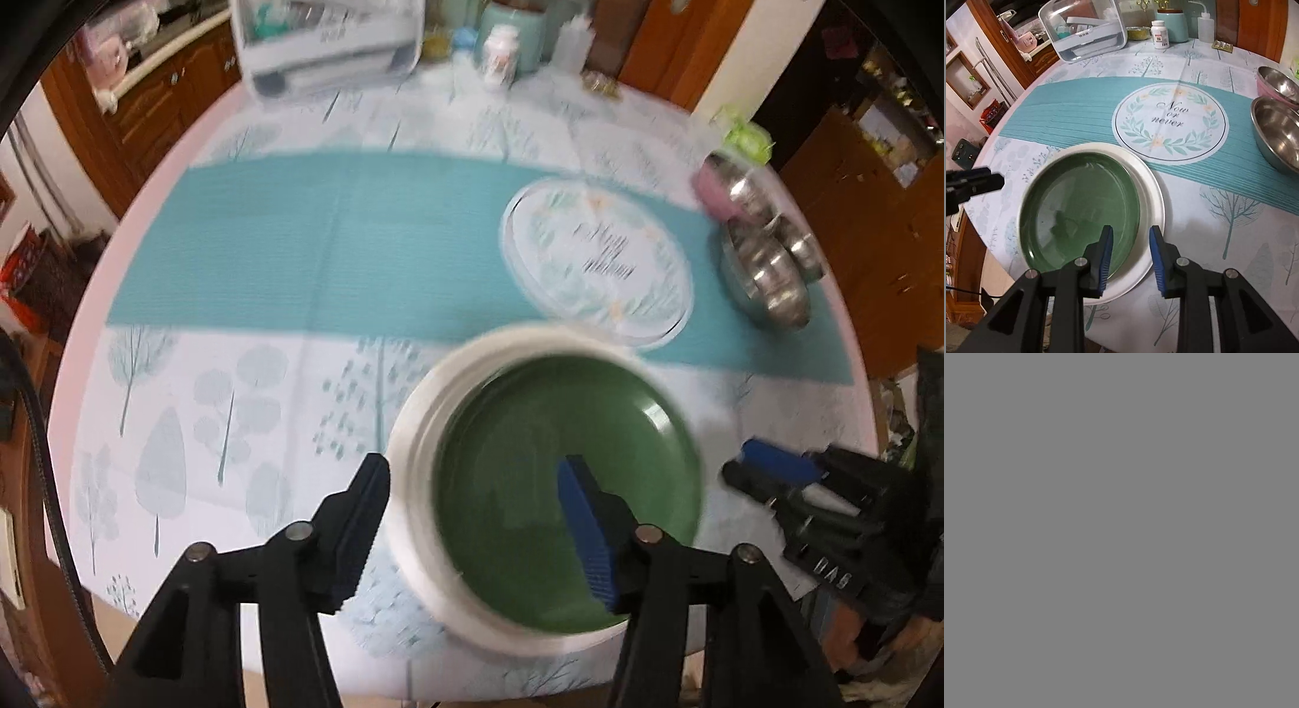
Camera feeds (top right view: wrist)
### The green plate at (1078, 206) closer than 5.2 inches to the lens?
no

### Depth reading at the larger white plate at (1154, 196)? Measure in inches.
7 inches

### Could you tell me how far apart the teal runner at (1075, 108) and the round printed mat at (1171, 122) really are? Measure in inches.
8 inches

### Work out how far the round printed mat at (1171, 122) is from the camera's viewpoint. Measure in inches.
10 inches

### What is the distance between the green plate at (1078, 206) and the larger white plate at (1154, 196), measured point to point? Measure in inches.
4 inches

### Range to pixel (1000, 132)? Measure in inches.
16 inches

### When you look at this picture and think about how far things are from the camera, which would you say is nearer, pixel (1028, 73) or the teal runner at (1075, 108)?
the teal runner at (1075, 108)

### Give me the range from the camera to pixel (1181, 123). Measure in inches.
10 inches

